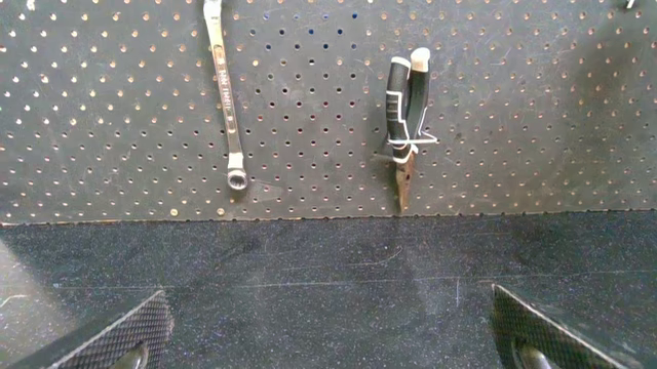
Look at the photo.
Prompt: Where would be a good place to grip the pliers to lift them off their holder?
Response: By the black and white handles

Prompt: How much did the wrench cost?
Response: The photo doesn't show what the wrench cost, so I can't tell.

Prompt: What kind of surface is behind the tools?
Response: A dark perforated pegboard

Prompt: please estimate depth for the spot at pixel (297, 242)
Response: 34.6 cm, roughly.

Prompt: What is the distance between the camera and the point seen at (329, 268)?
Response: Close to 31.5 cm.

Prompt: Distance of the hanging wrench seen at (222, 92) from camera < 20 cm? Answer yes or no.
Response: No.

